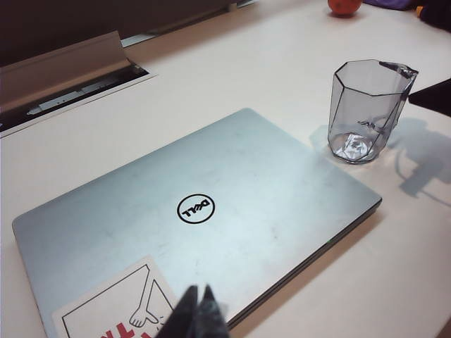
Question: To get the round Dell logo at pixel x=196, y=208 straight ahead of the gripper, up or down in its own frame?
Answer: down

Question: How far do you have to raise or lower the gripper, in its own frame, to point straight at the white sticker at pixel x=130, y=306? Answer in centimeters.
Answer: down 15.0 cm

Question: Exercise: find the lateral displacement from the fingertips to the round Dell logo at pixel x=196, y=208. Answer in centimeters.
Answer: left 3.0 cm

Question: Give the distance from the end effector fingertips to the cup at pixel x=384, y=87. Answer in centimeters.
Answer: about 36.5 cm

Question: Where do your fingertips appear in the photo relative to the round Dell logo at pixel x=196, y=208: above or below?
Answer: below

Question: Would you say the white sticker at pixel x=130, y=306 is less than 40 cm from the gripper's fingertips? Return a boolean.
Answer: true

